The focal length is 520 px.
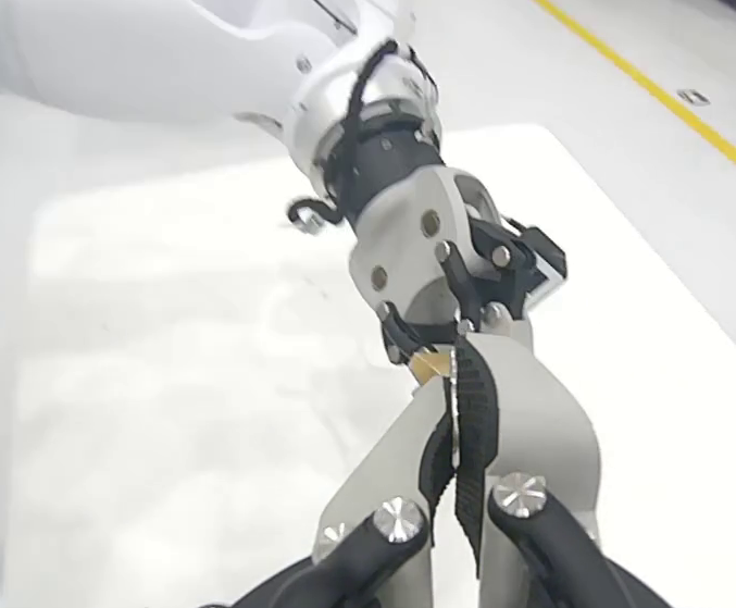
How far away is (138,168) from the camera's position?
189.6 centimetres

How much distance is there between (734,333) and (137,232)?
1.521 meters

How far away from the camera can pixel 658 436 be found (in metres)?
0.379

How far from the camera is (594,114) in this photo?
7.307 feet

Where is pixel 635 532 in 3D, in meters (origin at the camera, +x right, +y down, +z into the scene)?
(0.188, 0.157, 0.328)

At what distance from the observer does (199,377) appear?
44.2cm

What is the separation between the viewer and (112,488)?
0.377 m

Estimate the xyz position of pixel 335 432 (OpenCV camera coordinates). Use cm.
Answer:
(-2.4, 9.7, 39.9)

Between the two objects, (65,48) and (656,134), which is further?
(656,134)

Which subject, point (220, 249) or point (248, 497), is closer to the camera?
point (248, 497)

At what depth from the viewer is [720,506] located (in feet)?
1.103

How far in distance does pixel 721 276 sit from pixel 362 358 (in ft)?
5.116

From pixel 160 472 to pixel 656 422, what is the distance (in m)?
0.387

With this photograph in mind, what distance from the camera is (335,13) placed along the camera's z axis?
0.289 metres

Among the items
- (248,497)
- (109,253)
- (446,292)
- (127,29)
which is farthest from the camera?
(109,253)

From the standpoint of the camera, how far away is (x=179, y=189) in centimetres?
61.5

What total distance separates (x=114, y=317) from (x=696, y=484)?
0.509m

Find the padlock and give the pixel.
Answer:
(432, 362)
